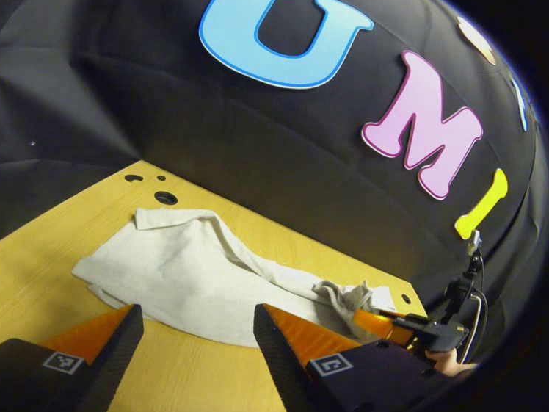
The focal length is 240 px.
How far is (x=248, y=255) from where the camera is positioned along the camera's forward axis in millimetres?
427

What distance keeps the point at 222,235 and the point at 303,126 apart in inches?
11.85

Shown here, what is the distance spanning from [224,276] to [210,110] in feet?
1.237

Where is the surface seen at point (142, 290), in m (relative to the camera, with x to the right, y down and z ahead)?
(-0.159, 0.125, 0.245)

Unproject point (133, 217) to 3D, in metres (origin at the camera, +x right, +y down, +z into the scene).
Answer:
(-0.250, 0.026, 0.365)

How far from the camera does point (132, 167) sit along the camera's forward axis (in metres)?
0.511

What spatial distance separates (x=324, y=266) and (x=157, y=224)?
422 mm

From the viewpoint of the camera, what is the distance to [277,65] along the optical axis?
38.2cm

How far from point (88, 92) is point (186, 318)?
588 millimetres

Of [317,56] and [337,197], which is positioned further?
[337,197]

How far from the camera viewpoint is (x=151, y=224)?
1.185 feet

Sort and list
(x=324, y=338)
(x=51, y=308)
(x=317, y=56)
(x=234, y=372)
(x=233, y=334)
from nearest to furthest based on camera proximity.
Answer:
(x=324, y=338)
(x=51, y=308)
(x=234, y=372)
(x=233, y=334)
(x=317, y=56)

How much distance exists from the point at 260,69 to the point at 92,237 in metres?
0.453

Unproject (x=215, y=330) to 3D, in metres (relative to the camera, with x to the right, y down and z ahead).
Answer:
(-0.063, 0.180, 0.255)

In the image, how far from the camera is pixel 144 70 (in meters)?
0.373

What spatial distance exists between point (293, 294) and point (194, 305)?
0.196 meters

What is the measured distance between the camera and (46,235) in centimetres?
20.9

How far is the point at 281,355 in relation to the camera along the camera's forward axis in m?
0.095

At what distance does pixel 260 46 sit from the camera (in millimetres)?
355

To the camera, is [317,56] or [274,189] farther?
[274,189]

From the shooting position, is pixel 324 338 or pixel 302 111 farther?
pixel 302 111

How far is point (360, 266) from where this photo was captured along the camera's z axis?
70.3 cm

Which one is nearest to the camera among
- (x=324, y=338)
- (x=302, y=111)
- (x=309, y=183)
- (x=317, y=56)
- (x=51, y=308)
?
(x=324, y=338)
